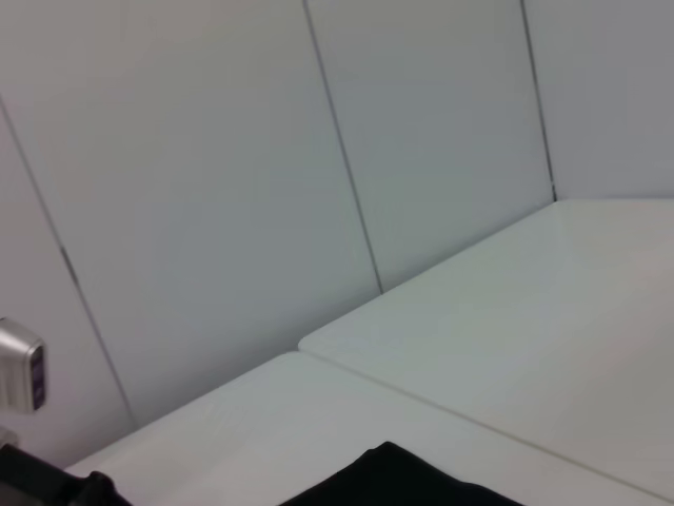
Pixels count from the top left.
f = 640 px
- So which is further, the spot at 43,225 or the wall at 264,158?
- The wall at 264,158 is farther.
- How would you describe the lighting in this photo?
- The lighting is soft and slightly dim, with no harsh shadows on the pale surfaces.
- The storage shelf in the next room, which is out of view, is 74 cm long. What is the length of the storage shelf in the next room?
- 74 cm
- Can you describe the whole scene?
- The view is tilted, with pale upright panels divided by thin dark seams rising behind smooth white surfaces that have a seam between them. A silvery object with a dark end pokes in at the left edge. Black shapes cut into the bottom of the frame.
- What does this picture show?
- It shows a tilted view of pale panels meeting white flat surfaces, with dark shapes at the bottom and a silvery object at the left edge.
